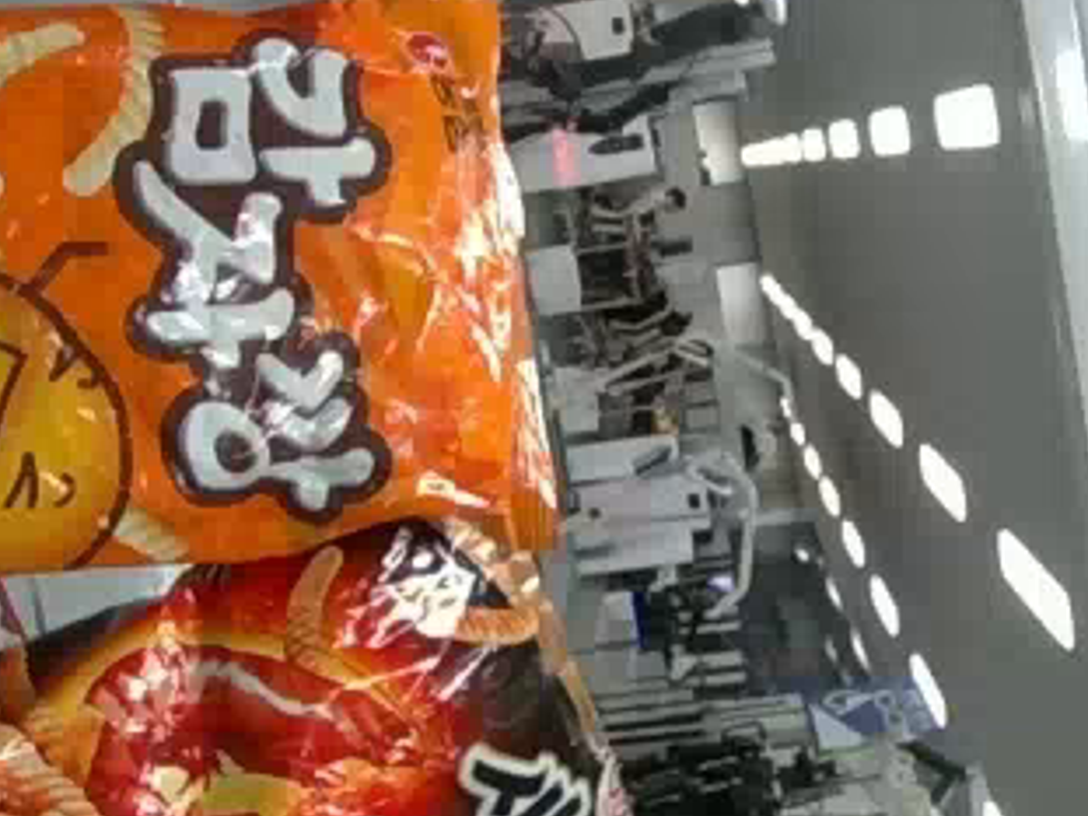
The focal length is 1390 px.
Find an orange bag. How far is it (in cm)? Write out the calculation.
Position in the image: (113, 281)
Opposite edges: (53, 11), (108, 562)
Apparent size = sqrt((108 - 53)^2 + (562 - 11)^2) = 554 px
Physical size ≈ 13.8 cm
Distance = focal length * physical size / apparent size = 1390 * 13.8 / 554 = 34.6 cm
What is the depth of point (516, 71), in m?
4.439
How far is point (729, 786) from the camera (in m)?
3.486
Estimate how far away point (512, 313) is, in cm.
39.1
